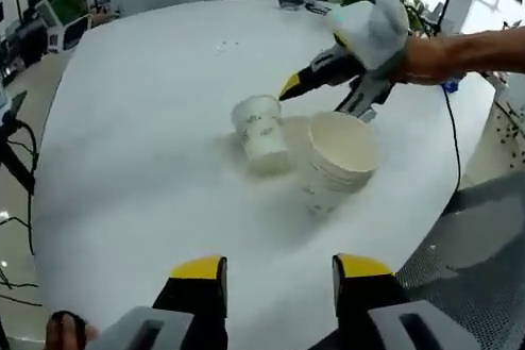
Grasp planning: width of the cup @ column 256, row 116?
approximately 0.052 m
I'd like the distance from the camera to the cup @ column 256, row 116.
approximately 0.276 m
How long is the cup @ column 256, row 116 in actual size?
approximately 0.103 m
